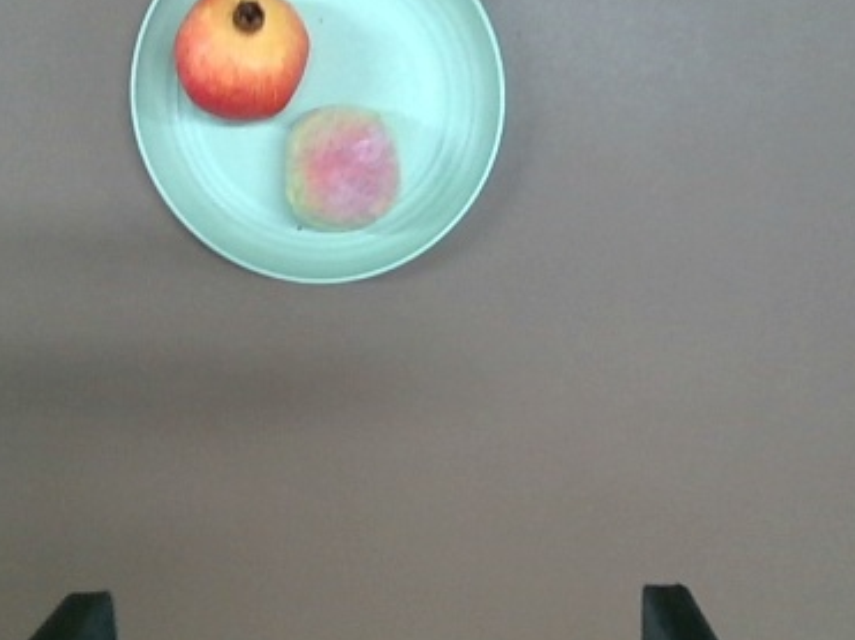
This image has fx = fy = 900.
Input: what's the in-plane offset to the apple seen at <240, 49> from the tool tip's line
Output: 0.091 metres left and 0.146 metres up in the gripper's own frame.
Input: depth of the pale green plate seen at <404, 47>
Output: About 0.550 metres from the camera.
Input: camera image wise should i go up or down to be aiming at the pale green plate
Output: Up, in the image.
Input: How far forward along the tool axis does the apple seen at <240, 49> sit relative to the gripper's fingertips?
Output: Looks like 0.326 metres.
